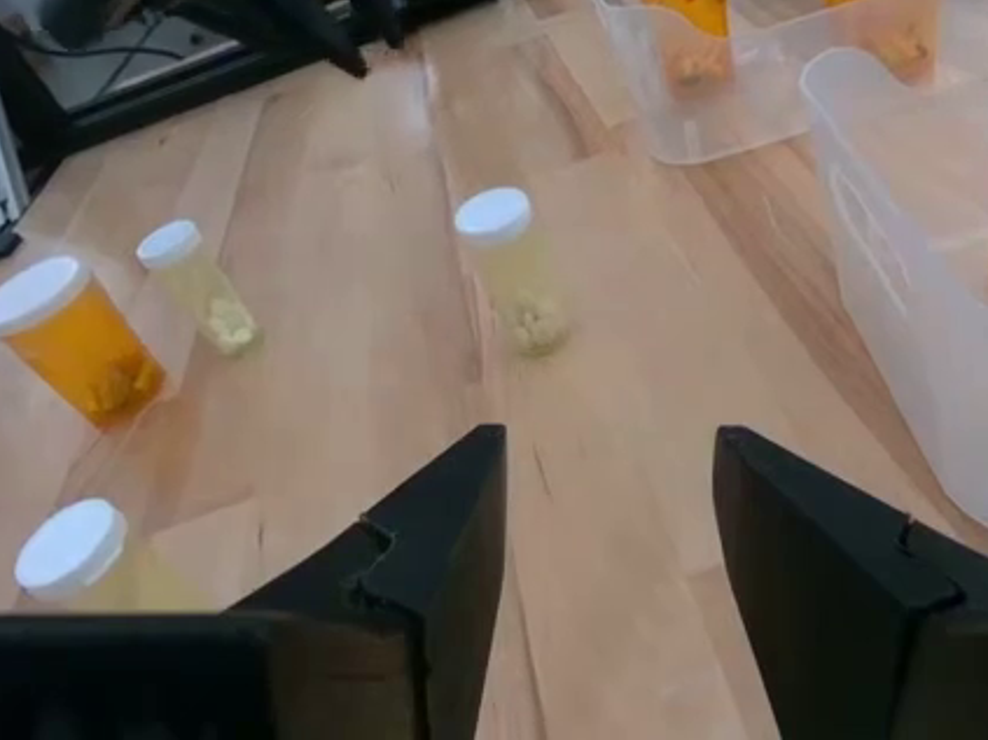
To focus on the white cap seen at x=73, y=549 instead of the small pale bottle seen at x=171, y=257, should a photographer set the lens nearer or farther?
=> nearer
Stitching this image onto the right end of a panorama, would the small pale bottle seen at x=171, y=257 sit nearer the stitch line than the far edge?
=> yes
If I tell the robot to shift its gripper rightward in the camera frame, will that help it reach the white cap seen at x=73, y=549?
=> no
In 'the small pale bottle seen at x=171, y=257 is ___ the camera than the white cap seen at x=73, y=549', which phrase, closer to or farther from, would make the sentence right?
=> farther from
